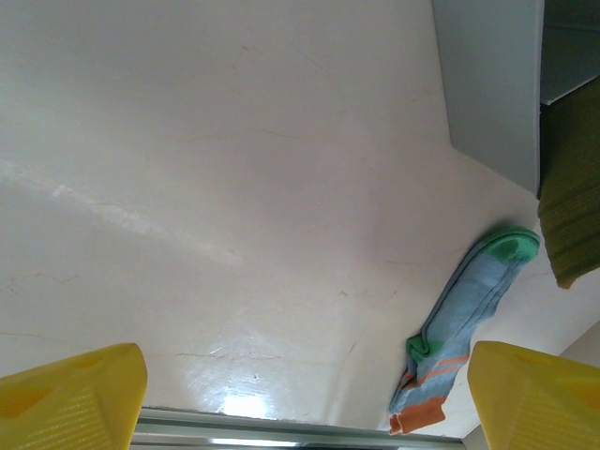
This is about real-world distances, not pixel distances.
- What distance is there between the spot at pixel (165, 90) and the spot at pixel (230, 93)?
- Approx. 3.3 cm
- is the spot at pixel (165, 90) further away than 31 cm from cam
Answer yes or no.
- No
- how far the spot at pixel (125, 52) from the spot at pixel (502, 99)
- Approx. 19.4 cm
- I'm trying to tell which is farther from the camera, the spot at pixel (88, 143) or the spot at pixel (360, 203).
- The spot at pixel (360, 203)
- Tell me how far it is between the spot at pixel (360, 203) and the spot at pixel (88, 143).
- Approx. 17.9 cm
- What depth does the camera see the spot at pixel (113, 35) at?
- Approx. 16.9 cm
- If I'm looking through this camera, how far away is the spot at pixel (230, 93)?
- Approx. 20.1 cm
